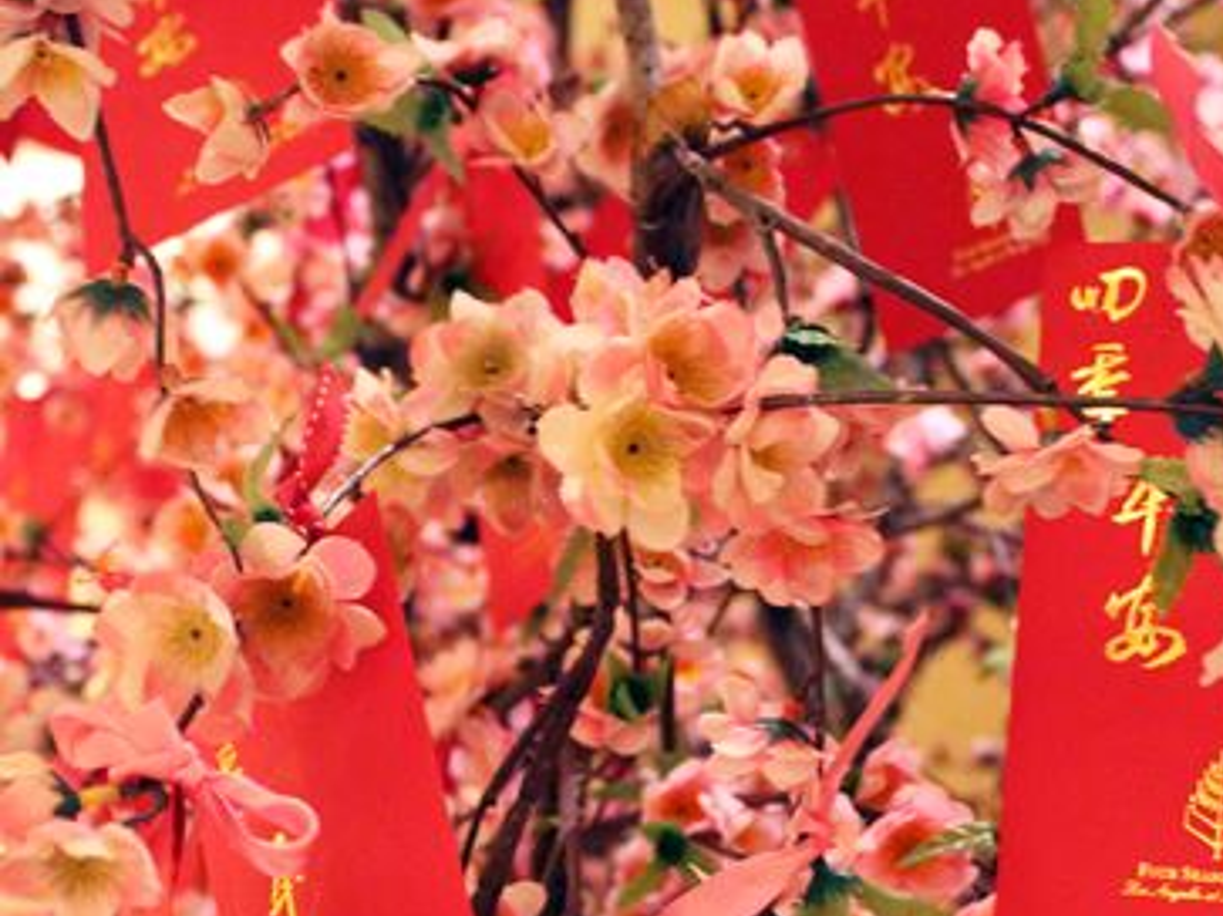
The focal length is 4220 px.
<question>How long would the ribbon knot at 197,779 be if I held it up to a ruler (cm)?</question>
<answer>~5.1 cm.</answer>
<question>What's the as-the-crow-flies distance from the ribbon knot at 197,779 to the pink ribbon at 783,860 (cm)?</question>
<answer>~12.3 cm.</answer>
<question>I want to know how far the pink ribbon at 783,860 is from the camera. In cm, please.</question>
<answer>~81.6 cm.</answer>
